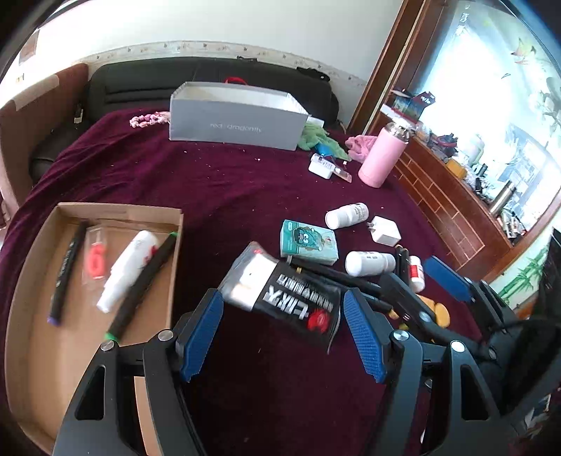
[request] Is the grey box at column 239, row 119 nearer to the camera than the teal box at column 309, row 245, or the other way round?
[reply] The teal box.
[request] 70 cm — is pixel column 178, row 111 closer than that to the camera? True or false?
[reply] True.
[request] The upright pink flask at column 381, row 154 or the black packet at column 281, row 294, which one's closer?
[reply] The black packet.
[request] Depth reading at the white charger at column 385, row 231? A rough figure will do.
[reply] 33 cm.
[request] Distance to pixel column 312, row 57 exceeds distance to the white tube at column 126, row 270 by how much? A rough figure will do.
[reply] 100 cm.
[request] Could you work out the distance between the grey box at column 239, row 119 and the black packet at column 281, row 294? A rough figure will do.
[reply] 34 cm.
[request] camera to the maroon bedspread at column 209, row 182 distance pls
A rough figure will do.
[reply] 32 cm.
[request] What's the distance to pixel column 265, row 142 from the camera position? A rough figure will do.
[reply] 43 cm.
